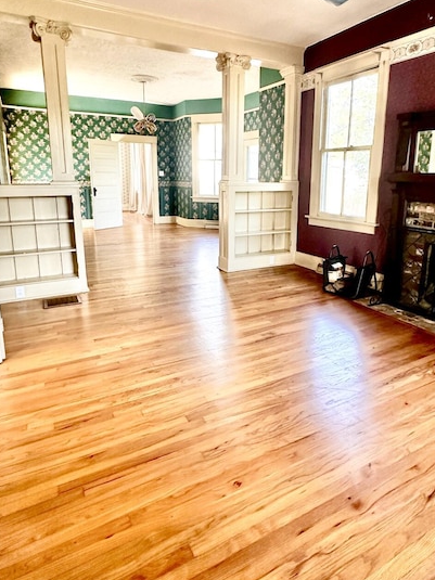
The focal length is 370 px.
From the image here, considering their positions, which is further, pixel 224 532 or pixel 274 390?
pixel 274 390

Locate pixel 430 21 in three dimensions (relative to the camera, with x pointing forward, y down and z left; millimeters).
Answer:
(3027, -2498, -1972)

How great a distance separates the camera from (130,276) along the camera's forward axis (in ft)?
15.9

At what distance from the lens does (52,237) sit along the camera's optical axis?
428 centimetres

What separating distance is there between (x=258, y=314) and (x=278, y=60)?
11.3 feet

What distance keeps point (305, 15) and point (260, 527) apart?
14.5ft

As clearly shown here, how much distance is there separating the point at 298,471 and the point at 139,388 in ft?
3.58

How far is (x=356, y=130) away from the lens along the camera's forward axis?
4039 millimetres

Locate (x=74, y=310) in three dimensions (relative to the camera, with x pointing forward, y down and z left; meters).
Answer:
(3.73, 0.17, 1.39)

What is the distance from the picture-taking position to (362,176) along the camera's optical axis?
4083 mm

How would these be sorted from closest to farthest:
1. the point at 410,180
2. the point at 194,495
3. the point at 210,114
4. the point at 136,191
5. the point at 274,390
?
the point at 194,495 < the point at 274,390 < the point at 410,180 < the point at 210,114 < the point at 136,191

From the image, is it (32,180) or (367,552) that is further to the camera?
(32,180)

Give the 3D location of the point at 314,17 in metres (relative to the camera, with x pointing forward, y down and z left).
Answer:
(3.62, -2.97, -1.05)

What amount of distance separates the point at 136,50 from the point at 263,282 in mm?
3750

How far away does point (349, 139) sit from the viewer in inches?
163

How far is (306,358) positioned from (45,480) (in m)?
1.73

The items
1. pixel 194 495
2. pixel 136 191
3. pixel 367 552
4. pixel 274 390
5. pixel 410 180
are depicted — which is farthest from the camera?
pixel 136 191

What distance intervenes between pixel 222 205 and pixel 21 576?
406 cm

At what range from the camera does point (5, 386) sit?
2.45m

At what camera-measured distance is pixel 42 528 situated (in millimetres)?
1521

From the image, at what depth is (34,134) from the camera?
312 inches

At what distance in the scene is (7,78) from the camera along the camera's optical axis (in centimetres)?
675
